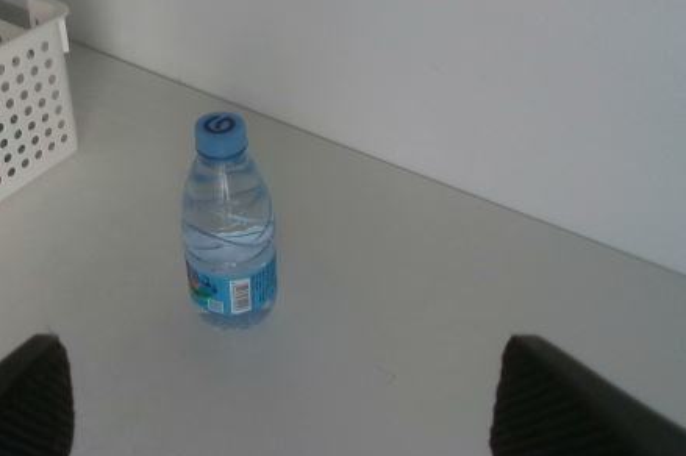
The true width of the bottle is 6 centimetres.
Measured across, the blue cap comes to 3 centimetres.
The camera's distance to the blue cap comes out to 42 centimetres.
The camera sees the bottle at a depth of 44 centimetres.
